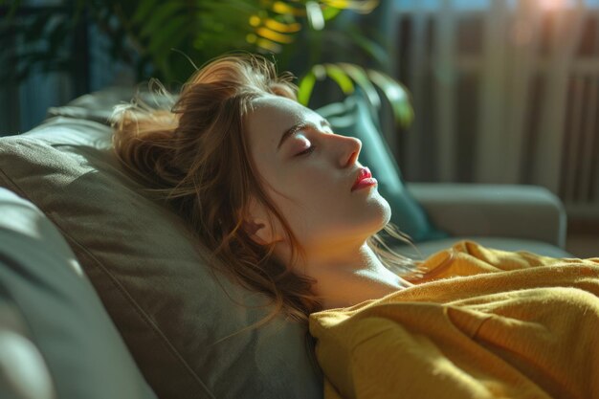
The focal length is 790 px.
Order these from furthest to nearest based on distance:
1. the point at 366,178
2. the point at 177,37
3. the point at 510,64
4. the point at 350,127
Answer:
1. the point at 510,64
2. the point at 177,37
3. the point at 350,127
4. the point at 366,178

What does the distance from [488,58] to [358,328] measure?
2470 millimetres

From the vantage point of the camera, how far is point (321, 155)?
45.5 inches

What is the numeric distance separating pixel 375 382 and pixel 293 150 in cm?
40

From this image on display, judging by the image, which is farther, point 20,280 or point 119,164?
point 119,164

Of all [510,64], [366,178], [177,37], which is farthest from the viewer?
[510,64]

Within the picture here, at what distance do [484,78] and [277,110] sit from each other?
7.26 ft

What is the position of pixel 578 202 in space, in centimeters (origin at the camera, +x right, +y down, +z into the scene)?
(116, 1, 331)

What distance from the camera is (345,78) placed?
231 cm

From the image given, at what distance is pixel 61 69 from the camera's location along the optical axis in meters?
2.71

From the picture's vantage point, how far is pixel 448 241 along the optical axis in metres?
1.91

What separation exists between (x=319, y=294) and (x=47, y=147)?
0.43m

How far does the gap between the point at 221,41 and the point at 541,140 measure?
161cm

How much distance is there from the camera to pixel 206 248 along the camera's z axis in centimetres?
109

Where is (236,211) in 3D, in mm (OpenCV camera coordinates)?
(-92, 18, 1160)

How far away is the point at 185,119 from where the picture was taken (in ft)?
4.08

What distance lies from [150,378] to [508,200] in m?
1.33

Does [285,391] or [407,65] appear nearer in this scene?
[285,391]

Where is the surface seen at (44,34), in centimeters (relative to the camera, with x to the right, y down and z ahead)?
(-93, -60, 290)

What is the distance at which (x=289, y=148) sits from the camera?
1152 millimetres

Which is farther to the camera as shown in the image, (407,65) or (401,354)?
(407,65)

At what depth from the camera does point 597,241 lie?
328cm

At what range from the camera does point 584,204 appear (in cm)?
331
